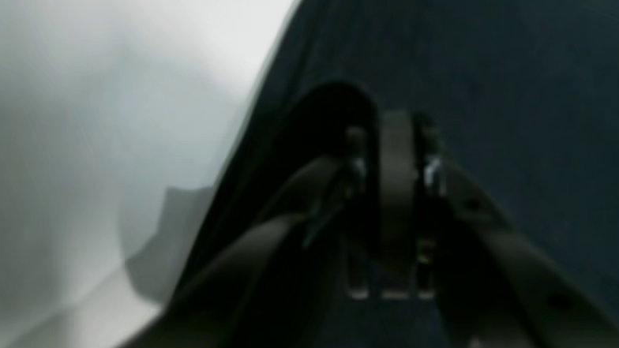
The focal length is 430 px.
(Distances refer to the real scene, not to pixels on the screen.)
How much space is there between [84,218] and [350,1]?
0.157 meters

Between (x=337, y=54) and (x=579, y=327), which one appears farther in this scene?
(x=337, y=54)

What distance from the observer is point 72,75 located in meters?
0.184

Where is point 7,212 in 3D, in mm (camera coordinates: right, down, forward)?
(-104, 13, 172)

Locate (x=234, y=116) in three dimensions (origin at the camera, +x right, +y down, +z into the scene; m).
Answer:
(-0.030, -0.025, 0.190)

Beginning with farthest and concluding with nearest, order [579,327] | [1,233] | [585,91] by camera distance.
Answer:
1. [585,91]
2. [1,233]
3. [579,327]

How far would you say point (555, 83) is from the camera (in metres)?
0.241

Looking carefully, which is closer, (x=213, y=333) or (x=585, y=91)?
(x=213, y=333)

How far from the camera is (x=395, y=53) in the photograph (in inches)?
8.81

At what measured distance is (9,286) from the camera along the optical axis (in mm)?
167

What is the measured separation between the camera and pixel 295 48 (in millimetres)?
204

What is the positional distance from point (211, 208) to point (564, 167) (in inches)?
7.60

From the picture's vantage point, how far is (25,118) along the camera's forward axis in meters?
0.179

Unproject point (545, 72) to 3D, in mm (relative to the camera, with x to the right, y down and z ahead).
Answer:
(146, -63, 241)

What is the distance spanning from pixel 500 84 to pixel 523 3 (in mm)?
65

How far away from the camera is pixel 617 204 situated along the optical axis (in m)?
0.234

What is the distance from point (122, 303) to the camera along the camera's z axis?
0.558 feet

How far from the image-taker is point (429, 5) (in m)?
0.235

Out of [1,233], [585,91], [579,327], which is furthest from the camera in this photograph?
[585,91]

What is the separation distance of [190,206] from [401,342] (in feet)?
0.349

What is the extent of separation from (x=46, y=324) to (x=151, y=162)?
0.208 ft

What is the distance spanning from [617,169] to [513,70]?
0.302ft

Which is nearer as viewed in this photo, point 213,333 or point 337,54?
point 213,333
